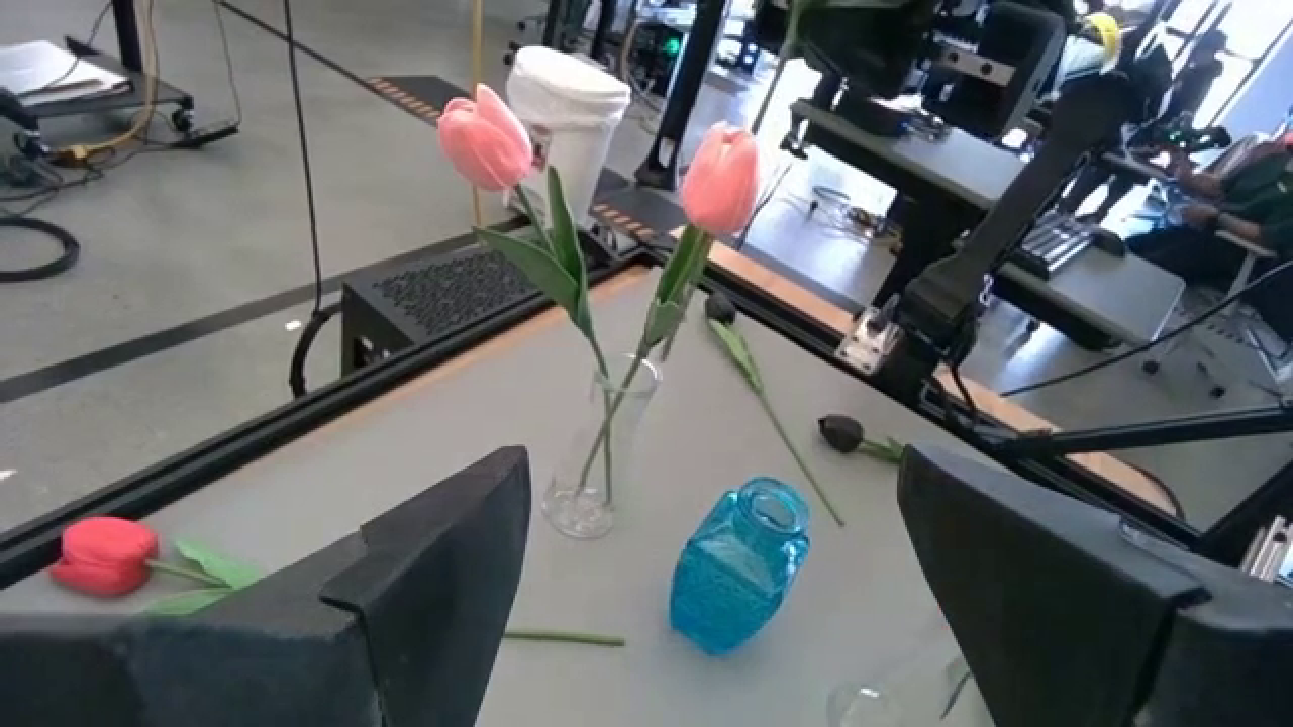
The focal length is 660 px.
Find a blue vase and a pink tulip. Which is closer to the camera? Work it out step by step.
Blue vase: pixel (748, 546), depth ~ 39.2 cm
Pink tulip: pixel (481, 132), depth ~ 27.7 cm
Depths: 27.7 < 39.2
Closer to the camera: pink tulip
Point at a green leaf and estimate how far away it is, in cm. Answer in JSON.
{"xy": [217, 566], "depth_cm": 38.2}
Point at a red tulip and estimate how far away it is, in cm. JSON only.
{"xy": [110, 544], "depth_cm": 36.1}
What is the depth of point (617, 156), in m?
3.556
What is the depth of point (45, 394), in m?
1.401
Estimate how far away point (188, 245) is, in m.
1.931
